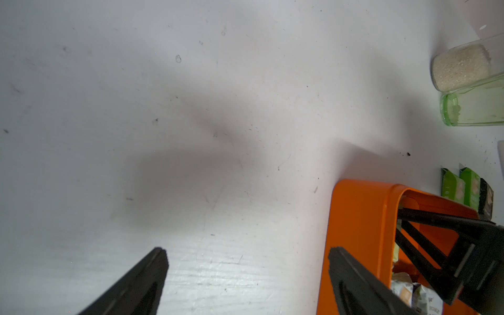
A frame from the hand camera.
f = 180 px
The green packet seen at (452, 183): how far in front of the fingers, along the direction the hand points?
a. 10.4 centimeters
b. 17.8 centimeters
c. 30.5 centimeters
b
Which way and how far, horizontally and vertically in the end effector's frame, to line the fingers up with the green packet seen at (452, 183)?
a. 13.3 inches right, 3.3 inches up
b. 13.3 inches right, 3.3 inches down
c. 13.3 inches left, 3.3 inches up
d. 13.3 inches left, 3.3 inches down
b
